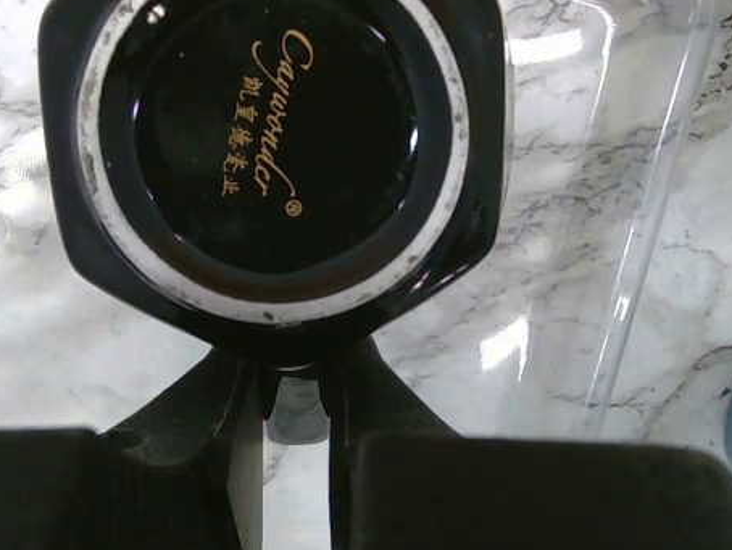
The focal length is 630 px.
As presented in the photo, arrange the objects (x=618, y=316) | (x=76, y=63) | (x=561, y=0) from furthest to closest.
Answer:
(x=618, y=316) → (x=561, y=0) → (x=76, y=63)

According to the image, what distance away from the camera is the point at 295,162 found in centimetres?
8.3

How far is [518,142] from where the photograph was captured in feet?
0.63

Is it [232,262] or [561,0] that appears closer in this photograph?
[232,262]

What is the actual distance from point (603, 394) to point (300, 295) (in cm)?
16.1

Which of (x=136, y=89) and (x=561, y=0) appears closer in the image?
(x=136, y=89)

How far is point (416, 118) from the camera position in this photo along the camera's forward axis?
0.08 metres

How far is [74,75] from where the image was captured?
2.97 inches

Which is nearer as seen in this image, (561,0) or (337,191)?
(337,191)

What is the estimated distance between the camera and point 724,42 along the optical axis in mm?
192

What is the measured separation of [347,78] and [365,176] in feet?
0.04

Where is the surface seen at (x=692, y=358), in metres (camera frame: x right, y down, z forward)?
(0.108, 0.028, 0.216)

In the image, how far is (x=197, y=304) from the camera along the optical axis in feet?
0.28

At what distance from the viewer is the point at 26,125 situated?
176 millimetres

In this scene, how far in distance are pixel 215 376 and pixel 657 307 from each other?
0.16 meters

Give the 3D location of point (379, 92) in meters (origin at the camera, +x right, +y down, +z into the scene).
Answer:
(0.002, -0.024, 0.081)

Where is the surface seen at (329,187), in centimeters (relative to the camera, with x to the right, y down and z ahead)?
(-0.5, -1.2, 8.4)

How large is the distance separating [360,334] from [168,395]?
0.03m

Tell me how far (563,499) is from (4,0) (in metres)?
0.20

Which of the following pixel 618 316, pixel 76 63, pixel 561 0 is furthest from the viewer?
pixel 618 316

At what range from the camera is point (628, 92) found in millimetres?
193

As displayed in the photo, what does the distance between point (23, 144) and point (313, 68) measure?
0.442ft

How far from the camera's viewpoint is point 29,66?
17.2 cm
